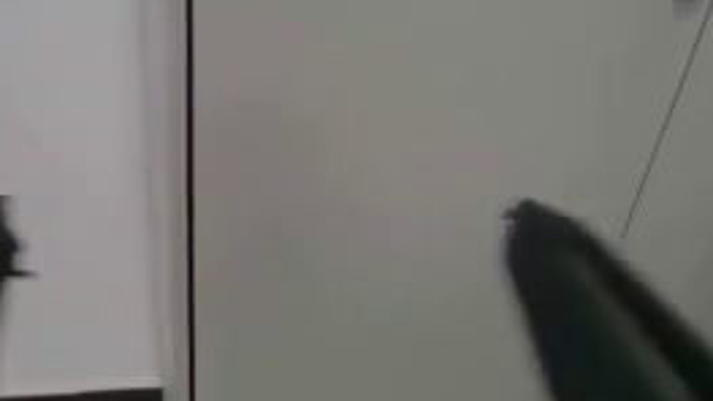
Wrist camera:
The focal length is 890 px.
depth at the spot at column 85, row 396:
83.1 cm
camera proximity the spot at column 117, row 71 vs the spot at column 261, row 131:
the spot at column 261, row 131
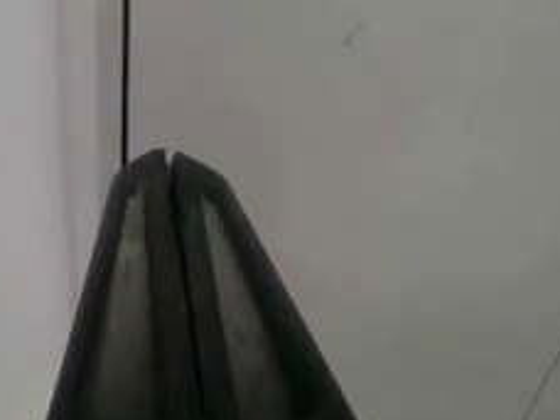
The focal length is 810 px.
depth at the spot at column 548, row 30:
33.3 cm
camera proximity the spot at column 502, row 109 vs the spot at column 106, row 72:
the spot at column 106, row 72
